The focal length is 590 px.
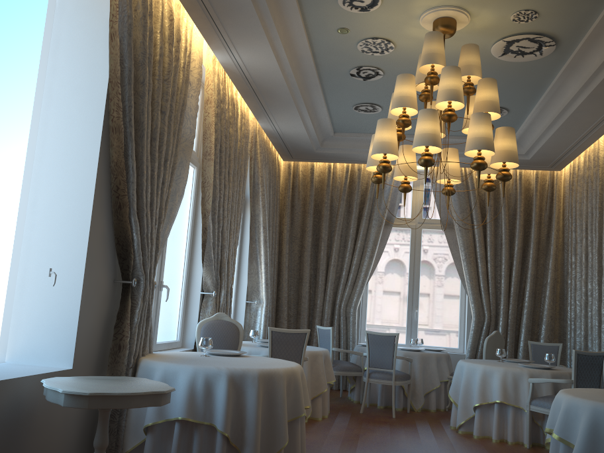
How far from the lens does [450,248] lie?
10.5 meters

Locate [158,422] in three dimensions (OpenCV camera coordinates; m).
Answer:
(-1.08, 1.48, 4.43)

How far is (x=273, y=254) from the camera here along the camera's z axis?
33.4ft

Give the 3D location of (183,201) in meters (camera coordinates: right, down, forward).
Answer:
(-1.49, -0.31, 7.40)

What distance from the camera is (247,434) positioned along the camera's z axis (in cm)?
446

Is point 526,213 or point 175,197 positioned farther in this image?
point 526,213

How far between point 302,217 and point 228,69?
4.46 meters

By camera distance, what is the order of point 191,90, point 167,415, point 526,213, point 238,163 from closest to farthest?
point 167,415, point 191,90, point 238,163, point 526,213

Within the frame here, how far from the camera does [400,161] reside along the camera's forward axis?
6186 millimetres

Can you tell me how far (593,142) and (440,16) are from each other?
13.5 ft

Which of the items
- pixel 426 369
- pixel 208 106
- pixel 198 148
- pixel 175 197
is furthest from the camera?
pixel 426 369

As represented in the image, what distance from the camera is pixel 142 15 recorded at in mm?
4875

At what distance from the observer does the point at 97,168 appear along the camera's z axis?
4.53 m

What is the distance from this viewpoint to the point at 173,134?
223 inches

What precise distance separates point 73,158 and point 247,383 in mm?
2200

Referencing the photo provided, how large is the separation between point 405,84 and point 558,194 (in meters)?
5.94

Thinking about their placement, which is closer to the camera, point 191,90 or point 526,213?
point 191,90

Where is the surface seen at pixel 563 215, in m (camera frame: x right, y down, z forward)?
(4.62, -0.19, 10.31)

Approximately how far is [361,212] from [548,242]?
333 centimetres

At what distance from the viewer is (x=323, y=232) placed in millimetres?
10640

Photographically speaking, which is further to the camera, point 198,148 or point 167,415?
point 198,148

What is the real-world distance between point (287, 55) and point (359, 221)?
470 cm

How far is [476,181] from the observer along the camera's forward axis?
10.6 m
